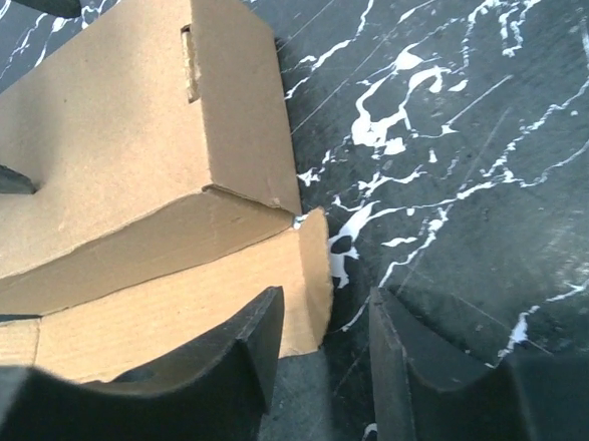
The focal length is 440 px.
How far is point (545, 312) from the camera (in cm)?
13.1
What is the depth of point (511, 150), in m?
0.143
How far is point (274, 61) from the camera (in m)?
0.189
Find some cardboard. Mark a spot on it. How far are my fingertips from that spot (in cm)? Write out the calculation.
Where the fingertips would meet: at (322, 296), depth ≈ 14.9 cm
Cardboard: at (139, 124), depth ≈ 14.8 cm
Ahead = object depth - fingertip depth = 14.8 - 14.9 = -0.1 cm
Right of the fingertips ≈ -6.3 cm
Down from the fingertips ≈ -5.9 cm
Distance = √(ahead² + right² + down²) = √((-0.1)² + (-6.3)² + (-5.9)²) = 8.6 cm
